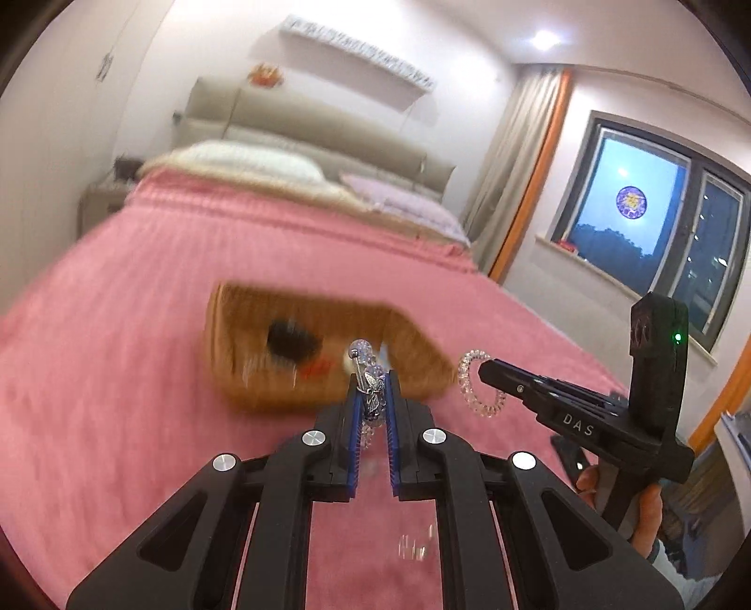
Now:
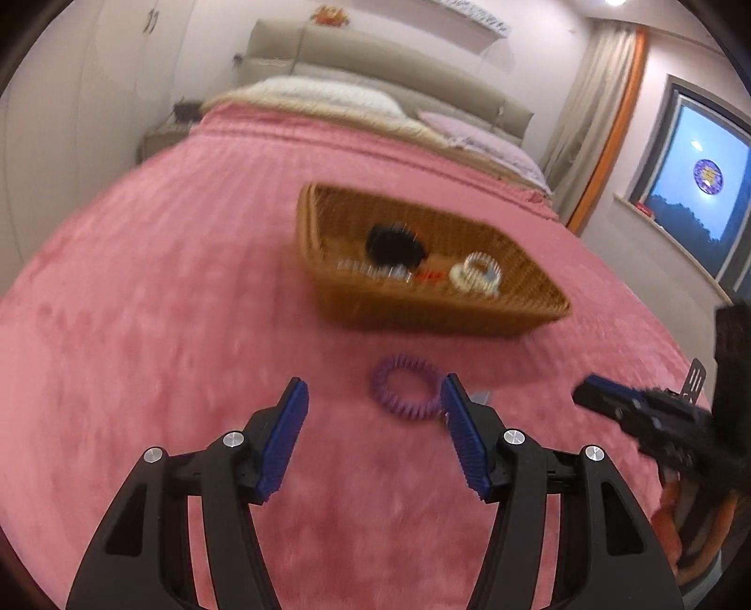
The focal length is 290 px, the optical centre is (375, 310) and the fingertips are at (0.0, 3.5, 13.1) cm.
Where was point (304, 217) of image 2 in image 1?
[210, 323]
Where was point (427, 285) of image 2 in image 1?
[308, 386]
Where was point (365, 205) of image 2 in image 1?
[268, 301]
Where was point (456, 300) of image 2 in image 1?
[334, 398]
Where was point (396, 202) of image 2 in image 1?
[296, 296]
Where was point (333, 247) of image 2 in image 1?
[242, 339]
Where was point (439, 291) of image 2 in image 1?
[319, 391]
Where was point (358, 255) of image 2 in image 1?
[261, 348]
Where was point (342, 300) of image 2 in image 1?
[241, 398]
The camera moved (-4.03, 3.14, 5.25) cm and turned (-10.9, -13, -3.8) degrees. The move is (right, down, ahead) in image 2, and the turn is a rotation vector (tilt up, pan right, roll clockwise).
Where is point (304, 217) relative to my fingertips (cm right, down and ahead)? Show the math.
Same point in image 1: (210, 323)
Lens distortion: too large to triangulate
Depth: about 21.7 cm
Right of the camera: about -5.6 cm
Down from the camera: about -7.4 cm
From the fingertips = (right, down, depth) - fingertips = (-5.6, -7.4, 21.7) - (0.0, 3.5, 13.1) = (-5.6, -10.9, 8.6) cm
Between the fingers? no
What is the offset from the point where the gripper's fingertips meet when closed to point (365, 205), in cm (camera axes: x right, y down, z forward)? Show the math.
Same point in image 1: (268, 301)
Lens distortion: too large to triangulate
Depth: about 31.7 cm
Right of the camera: about -1.1 cm
Down from the camera: about -12.0 cm
From the fingertips = (right, down, depth) - fingertips = (-1.1, -12.0, 31.7) - (0.0, 3.5, 13.1) = (-1.1, -15.5, 18.6) cm
Between the fingers? no
